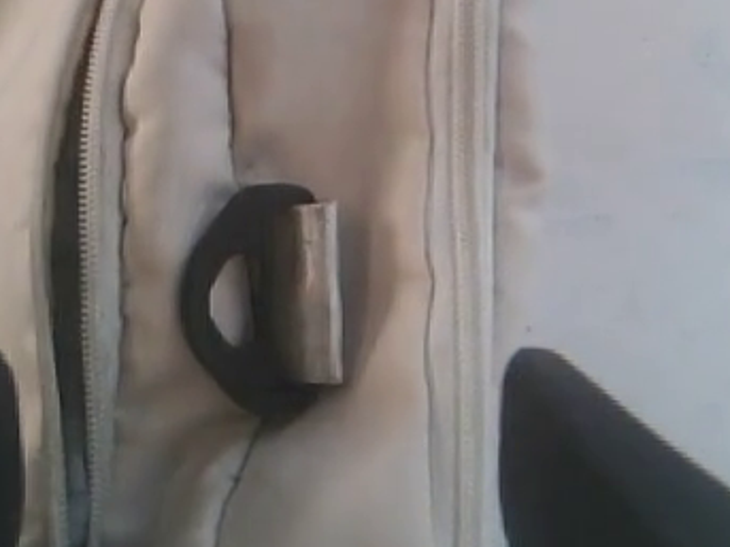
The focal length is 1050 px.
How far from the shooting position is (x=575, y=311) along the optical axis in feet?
1.27

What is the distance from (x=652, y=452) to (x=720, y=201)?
0.33 metres

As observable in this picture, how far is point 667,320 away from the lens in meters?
0.39

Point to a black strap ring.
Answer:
(252,303)

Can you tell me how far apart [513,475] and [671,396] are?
0.27 metres

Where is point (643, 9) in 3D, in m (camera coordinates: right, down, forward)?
(0.114, -0.109, 0.439)

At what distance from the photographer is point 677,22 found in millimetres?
438

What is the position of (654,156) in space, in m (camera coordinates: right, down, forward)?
(0.110, -0.045, 0.414)

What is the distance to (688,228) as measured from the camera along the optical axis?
40.4cm

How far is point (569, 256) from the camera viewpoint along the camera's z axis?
39.6 centimetres

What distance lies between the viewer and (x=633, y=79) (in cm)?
42.6

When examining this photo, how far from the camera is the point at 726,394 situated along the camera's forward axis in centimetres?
38.1

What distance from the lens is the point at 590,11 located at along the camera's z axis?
43.7cm
